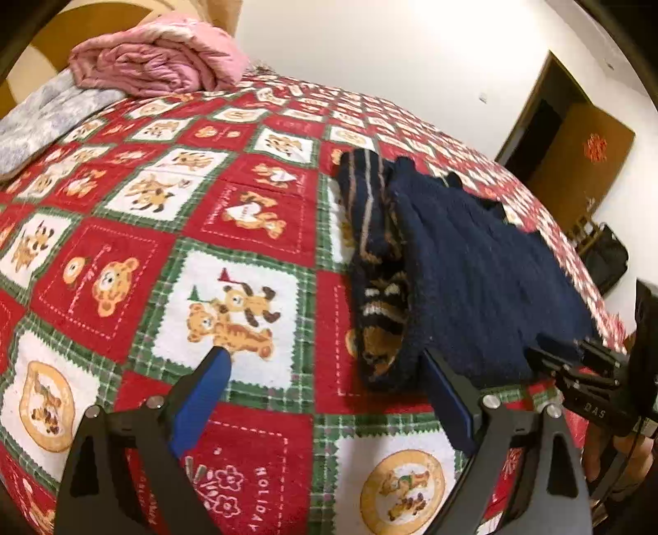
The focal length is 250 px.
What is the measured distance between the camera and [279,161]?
0.262 metres

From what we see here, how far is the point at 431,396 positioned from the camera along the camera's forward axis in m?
0.091

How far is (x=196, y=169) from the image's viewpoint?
8.23 inches

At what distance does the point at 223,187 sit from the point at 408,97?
207.7 cm

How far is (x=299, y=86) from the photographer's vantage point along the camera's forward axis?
1.970ft

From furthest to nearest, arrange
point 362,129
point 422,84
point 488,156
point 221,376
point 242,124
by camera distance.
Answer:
point 488,156 > point 422,84 > point 362,129 > point 242,124 > point 221,376

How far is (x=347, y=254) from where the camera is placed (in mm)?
188

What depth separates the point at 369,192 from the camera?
22.5 centimetres

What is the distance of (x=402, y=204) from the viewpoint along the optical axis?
0.589 feet

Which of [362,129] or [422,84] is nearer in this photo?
[362,129]

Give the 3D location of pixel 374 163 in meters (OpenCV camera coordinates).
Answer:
(0.061, -0.136, 0.265)

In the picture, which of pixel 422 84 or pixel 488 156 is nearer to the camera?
pixel 422 84

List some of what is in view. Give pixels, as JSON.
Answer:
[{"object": "grey cloth", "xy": [45, 119]}, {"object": "dark bag", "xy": [605, 259]}, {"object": "brown door", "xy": [576, 161]}, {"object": "folded pink blanket", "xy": [156, 66]}]

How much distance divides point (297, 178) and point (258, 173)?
0.040m

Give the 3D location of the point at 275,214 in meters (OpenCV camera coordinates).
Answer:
(-0.037, -0.053, 0.194)

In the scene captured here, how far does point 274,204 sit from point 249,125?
0.667 feet

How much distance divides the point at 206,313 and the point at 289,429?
72 mm

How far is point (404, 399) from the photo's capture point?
0.124 meters
